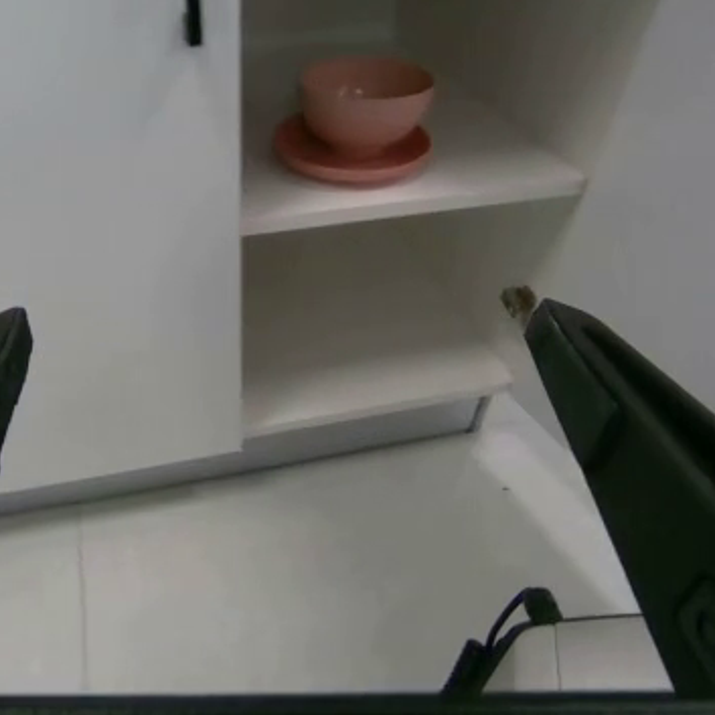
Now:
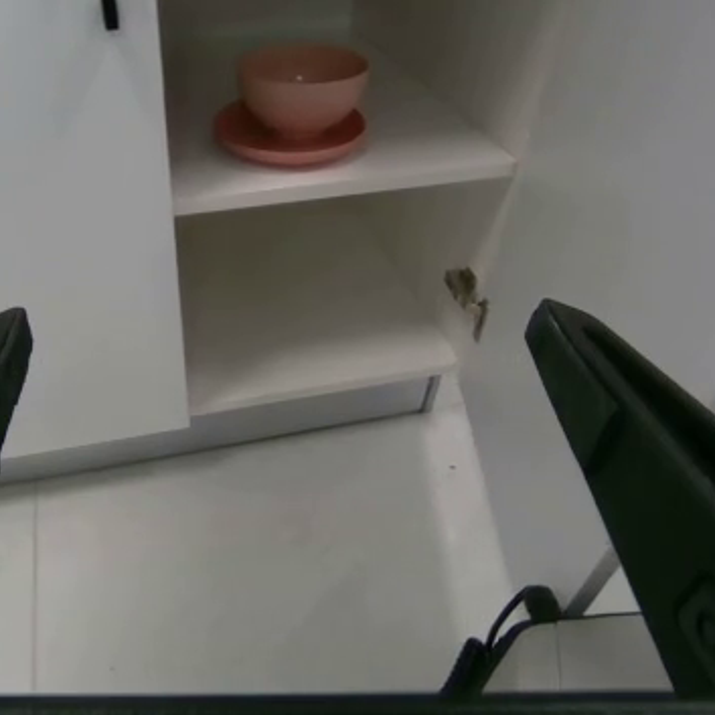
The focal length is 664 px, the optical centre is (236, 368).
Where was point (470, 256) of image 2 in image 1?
[530, 274]
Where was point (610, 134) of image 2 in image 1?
[697, 155]
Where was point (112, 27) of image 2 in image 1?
[193, 43]
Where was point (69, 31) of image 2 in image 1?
[147, 45]
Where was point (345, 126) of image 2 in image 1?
[408, 143]
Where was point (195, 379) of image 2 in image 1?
[248, 400]
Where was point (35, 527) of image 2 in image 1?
[80, 552]
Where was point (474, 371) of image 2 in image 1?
[530, 392]
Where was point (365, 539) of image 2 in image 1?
[420, 565]
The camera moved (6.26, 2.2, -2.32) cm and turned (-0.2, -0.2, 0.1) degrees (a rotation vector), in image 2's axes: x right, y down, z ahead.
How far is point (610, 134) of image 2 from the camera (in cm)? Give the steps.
In image 1: (697, 155)
Lens distortion: too large to triangulate
Depth ≈ 57.1 cm
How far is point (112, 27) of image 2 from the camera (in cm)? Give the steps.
In image 1: (193, 43)
Lens distortion: small
Corrected for the turn = (193, 43) rotated by (0.2, 0.2, -0.1) degrees = (195, 40)
Parallax in x = 195 - 112 = 83 px
Pixels from centre = 195 - 236 = -41 px
Depth = (focal length × move right - pixels from centre × move ahead) / parallax = (664 × 6.26 - (-41) × (-2.32)) / 83 = (4156.64 - 95.12) / 83 = 4061.52 / 83 = 48.9 cm
